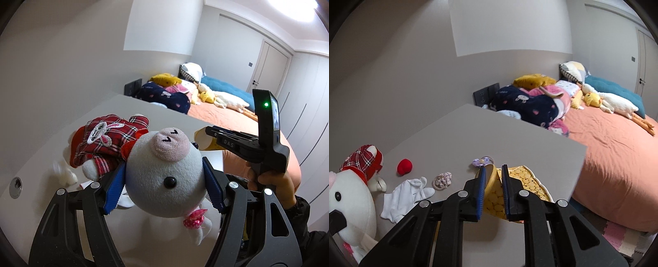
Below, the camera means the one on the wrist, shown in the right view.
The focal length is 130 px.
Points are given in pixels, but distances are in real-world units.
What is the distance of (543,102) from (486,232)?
48.2 centimetres

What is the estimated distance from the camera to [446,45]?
1.168 ft

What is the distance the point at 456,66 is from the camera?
0.428 meters

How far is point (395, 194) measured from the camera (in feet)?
0.676

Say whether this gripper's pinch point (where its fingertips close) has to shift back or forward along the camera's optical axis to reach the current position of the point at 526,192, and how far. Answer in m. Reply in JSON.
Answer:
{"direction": "back", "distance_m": 0.050}

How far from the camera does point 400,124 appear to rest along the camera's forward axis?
35.6 cm

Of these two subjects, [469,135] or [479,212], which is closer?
[479,212]

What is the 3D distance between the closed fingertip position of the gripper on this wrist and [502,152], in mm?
162

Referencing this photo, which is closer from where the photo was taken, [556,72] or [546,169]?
[546,169]

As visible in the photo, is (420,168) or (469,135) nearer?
(420,168)

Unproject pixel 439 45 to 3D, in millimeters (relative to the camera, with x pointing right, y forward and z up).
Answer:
(-199, 336, 338)

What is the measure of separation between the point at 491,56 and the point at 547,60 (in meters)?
0.765

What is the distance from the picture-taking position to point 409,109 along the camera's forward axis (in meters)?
0.365

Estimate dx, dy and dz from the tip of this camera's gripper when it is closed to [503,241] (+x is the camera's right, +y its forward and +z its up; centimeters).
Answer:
(1.3, 1.4, -12.0)

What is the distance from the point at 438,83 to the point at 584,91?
1.472 meters

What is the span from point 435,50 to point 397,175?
0.426m

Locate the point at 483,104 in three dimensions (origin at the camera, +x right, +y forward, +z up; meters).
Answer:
(-0.051, 0.604, 0.164)

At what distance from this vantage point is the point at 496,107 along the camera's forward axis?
56.8 centimetres

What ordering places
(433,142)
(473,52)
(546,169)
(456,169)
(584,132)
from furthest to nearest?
(584,132) > (473,52) > (433,142) > (456,169) > (546,169)

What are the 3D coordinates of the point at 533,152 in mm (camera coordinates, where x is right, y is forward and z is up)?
(89, 276, -34)

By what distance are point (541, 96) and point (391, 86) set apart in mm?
586

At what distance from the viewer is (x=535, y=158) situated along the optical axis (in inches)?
10.34

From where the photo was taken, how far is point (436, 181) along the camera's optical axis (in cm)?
23.7

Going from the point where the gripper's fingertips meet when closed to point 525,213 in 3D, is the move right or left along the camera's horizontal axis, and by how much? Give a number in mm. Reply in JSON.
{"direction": "right", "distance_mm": 18}

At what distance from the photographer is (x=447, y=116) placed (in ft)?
1.573

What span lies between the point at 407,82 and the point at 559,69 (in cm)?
164.2

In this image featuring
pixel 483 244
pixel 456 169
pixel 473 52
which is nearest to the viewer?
pixel 483 244
